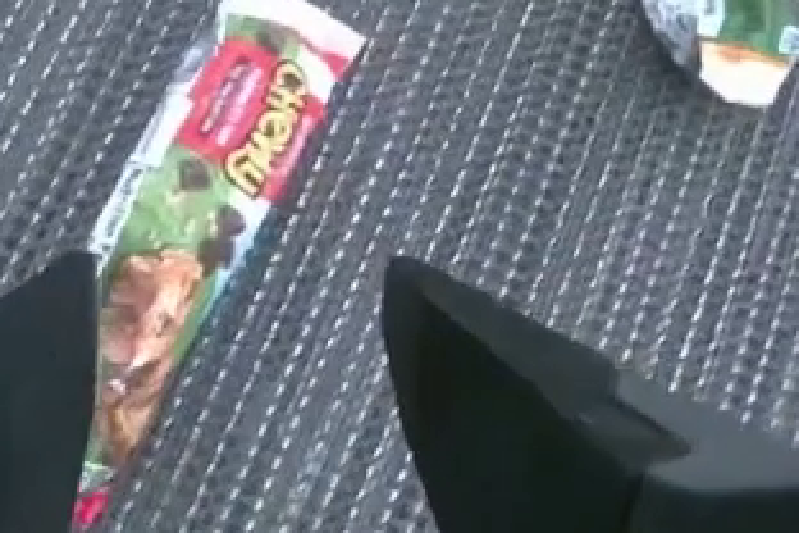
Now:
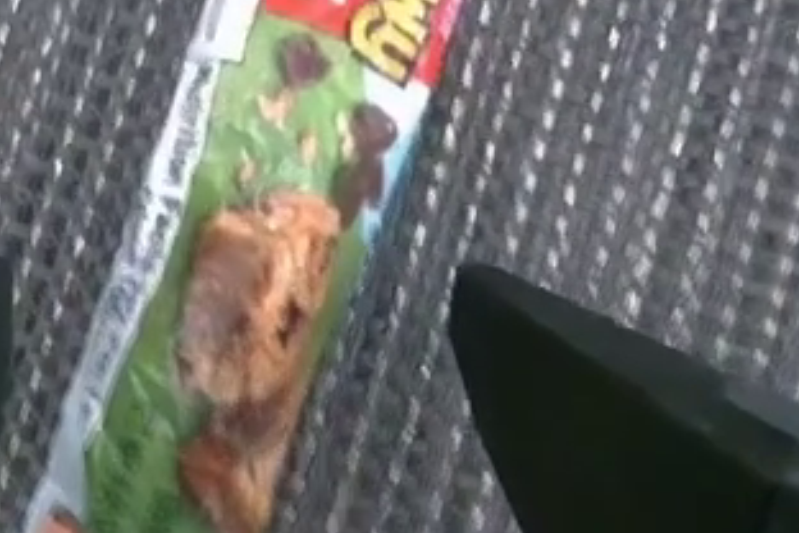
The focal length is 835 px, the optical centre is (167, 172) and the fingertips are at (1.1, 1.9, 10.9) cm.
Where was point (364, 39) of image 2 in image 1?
[234, 168]
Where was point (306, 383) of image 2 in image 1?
[167, 363]
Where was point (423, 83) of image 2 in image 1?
[267, 199]
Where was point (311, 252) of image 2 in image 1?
[181, 286]
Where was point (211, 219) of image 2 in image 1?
[126, 258]
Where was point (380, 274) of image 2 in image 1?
[229, 315]
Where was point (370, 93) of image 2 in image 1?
[232, 200]
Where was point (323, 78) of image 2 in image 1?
[207, 187]
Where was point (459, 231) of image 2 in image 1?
[282, 297]
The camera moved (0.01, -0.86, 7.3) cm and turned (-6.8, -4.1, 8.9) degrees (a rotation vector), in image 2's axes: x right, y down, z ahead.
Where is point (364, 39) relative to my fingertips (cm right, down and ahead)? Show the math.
Match in image 1: (234, 168)
Lens distortion: small
With the camera's turn undone = (234, 168) rotated by (6.8, 4.1, -8.9) degrees = (286, 53)
Parallax in x = 286 - 364 = -78 px
Pixels from centre = 286 - 167 = 119 px
Depth = (focal length · move right - pixels from centre · move ahead) / parallax = (835 · 0.01 - 119 · 7.3) / (-78) = (8.35 - 868.7) / (-78) = -860.35 / (-78) = 11.0 cm
Right of the camera = (x - centre x) · depth / focal length = (364 - 167) · 11.0 / 835 = 2.6 cm
Down from the camera = (y - centre y) · depth / focal length = (39 - 172) · 11.0 / 835 = -1.8 cm
Offset = (right, down, depth) - fingertips = (2.6, -1.8, 11.0) - (1.1, 1.9, 10.9) = (1.5, -3.7, 0.1) cm
Would the fingertips close on that exact spot? no
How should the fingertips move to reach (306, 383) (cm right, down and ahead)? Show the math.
Match in image 1: (167, 363)
Lens distortion: small
With the camera's turn undone = (167, 363) rotated by (6.8, 4.1, -8.9) degrees = (248, 255)
Parallax in y = 255 - 383 = -128 px
Pixels from centre = 255 - 172 = 83 px
Depth = (focal length · move down - pixels from centre · move ahead) / parallax = (835 · (-0.86) - 83 · 7.3) / (-128) = (-718.1 - 605.9) / (-128) = -1324 / (-128) = 10.3 cm
Right of the camera = (x - centre x) · depth / focal length = (306 - 167) · 10.3 / 835 = 1.7 cm
Down from the camera = (y - centre y) · depth / focal length = (383 - 172) · 10.3 / 835 = 2.6 cm
Offset = (right, down, depth) - fingertips = (1.7, 2.6, 10.3) - (1.1, 1.9, 10.9) = (0.6, 0.7, -0.6) cm
Would the fingertips close on that exact spot? yes
